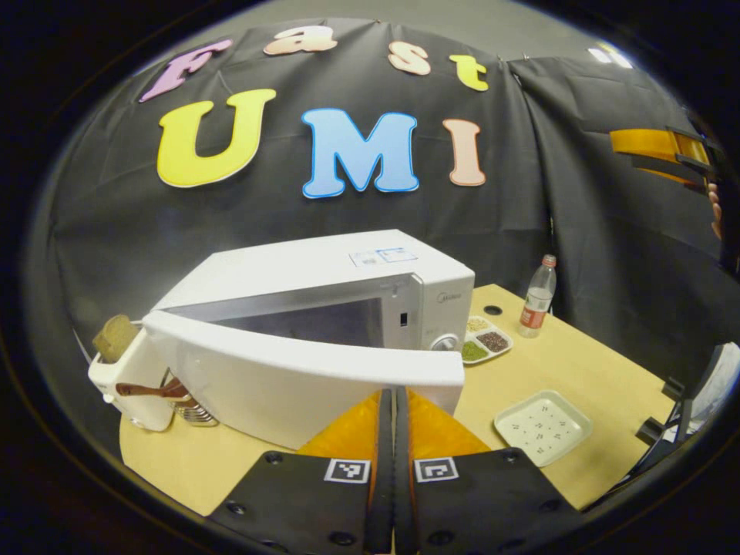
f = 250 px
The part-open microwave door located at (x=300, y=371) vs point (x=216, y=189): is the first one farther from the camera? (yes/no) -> no
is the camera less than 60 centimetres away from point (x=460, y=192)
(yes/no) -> no
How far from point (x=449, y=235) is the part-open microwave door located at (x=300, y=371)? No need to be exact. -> 0.77 metres
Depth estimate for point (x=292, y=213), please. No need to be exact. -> 0.62 metres
